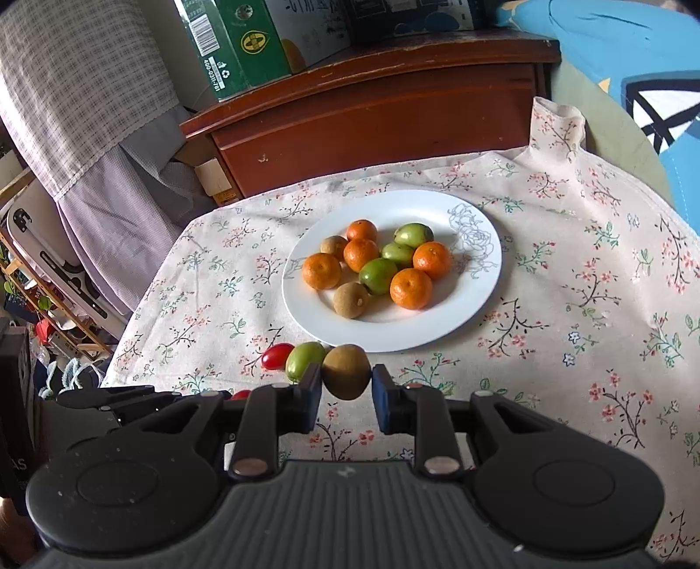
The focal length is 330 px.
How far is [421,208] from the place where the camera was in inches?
12.99

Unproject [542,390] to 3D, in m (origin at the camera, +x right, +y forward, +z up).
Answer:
(0.129, 0.180, -0.063)

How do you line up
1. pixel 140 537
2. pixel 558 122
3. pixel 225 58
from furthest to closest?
pixel 225 58 > pixel 558 122 > pixel 140 537

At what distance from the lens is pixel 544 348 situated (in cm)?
19.6

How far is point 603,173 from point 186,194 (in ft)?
2.207

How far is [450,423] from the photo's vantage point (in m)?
0.074

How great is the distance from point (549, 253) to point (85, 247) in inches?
32.40

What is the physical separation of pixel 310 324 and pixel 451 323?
0.112m

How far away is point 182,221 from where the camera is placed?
1.993 ft

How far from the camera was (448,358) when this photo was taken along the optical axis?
0.220 meters

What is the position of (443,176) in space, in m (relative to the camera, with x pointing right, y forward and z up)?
(0.121, 0.374, 0.147)

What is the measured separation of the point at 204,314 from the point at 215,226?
0.181 m

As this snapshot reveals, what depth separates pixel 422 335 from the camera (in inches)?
9.01

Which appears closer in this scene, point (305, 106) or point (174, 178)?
point (305, 106)

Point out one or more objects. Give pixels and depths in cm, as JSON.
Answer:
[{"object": "white plate", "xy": [477, 302], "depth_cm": 23.1}, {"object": "brown oval fruit", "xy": [346, 371], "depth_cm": 13.5}]

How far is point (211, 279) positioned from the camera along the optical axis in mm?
382

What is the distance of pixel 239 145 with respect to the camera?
39.5 centimetres

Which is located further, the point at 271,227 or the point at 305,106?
the point at 271,227
